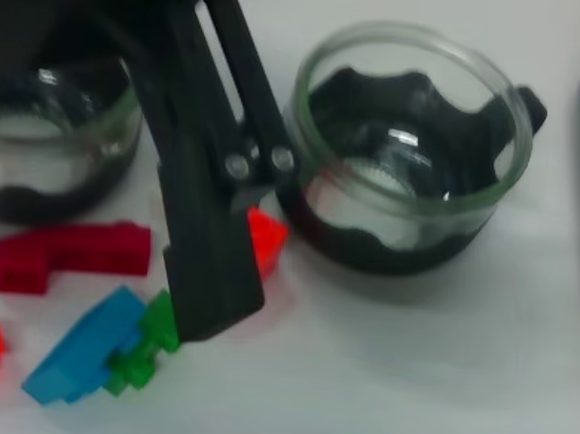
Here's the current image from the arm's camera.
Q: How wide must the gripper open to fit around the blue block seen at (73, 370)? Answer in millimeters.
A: 15 millimeters
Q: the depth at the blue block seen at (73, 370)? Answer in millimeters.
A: 237 millimeters
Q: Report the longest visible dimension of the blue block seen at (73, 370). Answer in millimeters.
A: 39 millimeters
